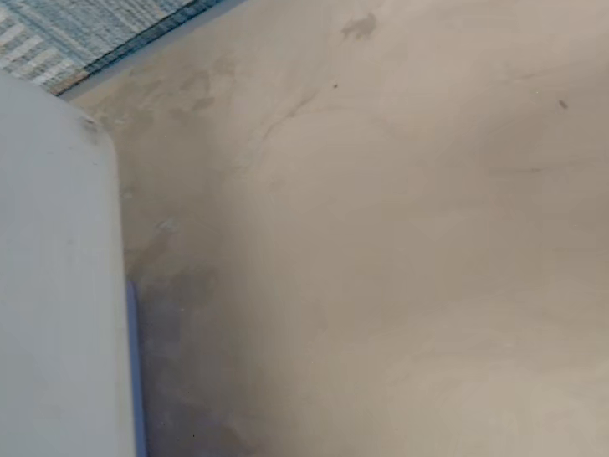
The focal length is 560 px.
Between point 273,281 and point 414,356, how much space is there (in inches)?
3.49

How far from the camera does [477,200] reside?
23.5 cm

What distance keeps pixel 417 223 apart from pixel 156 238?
176 millimetres

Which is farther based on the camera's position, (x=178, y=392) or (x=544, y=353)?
(x=178, y=392)

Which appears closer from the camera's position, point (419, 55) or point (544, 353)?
point (544, 353)

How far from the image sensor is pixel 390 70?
0.951 ft

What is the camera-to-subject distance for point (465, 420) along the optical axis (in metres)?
0.210

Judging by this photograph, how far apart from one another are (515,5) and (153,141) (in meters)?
0.248

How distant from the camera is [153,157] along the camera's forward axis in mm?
391

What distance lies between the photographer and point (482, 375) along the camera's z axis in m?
0.211

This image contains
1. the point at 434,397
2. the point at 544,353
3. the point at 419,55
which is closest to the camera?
the point at 544,353

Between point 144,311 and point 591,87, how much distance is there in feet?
0.863

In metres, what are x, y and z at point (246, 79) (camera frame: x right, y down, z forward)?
(-0.032, -0.087, 0.361)

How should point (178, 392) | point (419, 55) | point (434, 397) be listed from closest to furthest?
point (434, 397) → point (419, 55) → point (178, 392)

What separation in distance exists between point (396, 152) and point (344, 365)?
9.6 centimetres

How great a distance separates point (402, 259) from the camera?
0.819ft

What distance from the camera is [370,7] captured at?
0.315 meters

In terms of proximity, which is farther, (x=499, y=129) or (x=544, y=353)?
(x=499, y=129)

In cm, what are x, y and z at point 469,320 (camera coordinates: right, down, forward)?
(6.8, 3.4, 22.1)

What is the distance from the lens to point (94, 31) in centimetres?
48.3

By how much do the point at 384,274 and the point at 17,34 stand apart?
15.27 inches

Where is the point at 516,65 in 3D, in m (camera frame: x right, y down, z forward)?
(0.098, -0.070, 0.244)

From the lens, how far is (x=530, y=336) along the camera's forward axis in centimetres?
20.4
